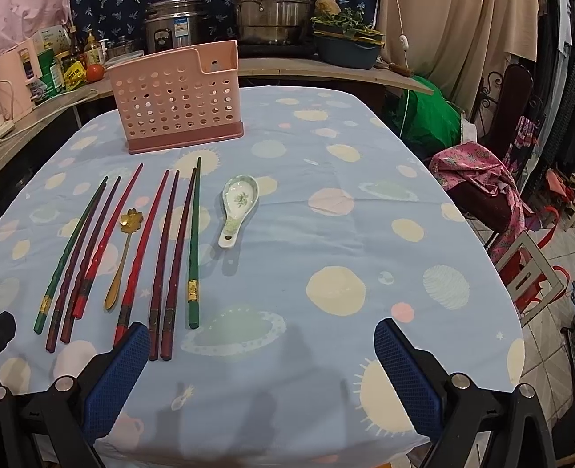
Is it more than 600mm from the camera to pixel (247, 247)? Write 1 for yes and 0 for no.
0
Checking: how far is the holder at (180, 96) from pixel (269, 453)? In mm, please. Leave out the unit.
399
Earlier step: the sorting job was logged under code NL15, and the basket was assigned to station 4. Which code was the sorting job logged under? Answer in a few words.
Code NL15
Estimate the true distance between the spot at (175, 22) and the chopsticks at (177, 260). In mm, please. Leave out the unit.
953
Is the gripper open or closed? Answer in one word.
Open
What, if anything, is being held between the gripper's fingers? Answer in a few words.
Nothing is being held.
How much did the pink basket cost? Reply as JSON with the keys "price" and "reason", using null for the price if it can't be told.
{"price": null, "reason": "The photo does not show what the basket cost."}
